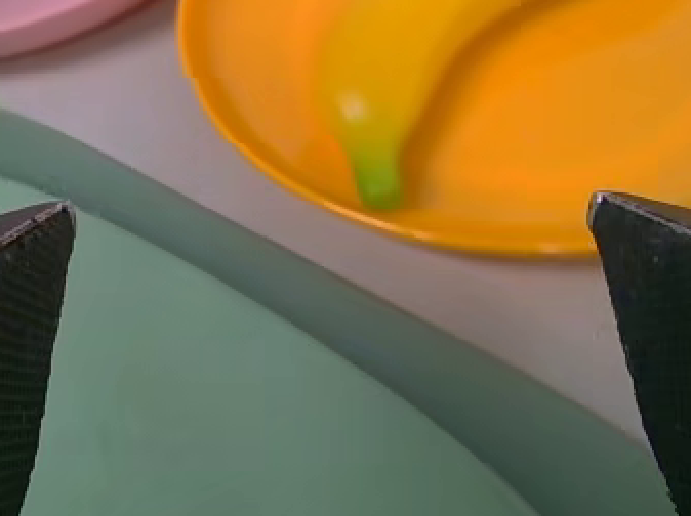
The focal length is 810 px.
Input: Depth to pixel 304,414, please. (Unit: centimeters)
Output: It's roughly 18.3 centimeters from the lens.
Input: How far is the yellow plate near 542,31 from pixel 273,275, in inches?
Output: roughly 4.4 inches
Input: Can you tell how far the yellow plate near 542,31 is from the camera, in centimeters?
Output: Estimated at 24.4 centimeters.
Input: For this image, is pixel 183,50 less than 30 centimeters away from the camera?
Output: yes
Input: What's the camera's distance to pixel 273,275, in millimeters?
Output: About 206 millimeters from the camera.
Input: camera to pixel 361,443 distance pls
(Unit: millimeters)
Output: 178 millimeters or so.
